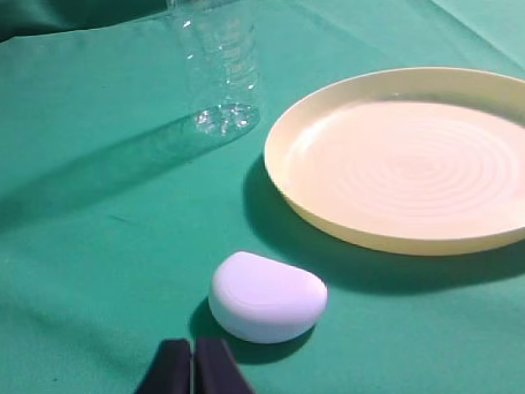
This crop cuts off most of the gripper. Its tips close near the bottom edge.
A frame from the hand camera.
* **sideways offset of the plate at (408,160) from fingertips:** Right: 14 centimetres.
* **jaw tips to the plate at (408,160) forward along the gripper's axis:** 25 centimetres.
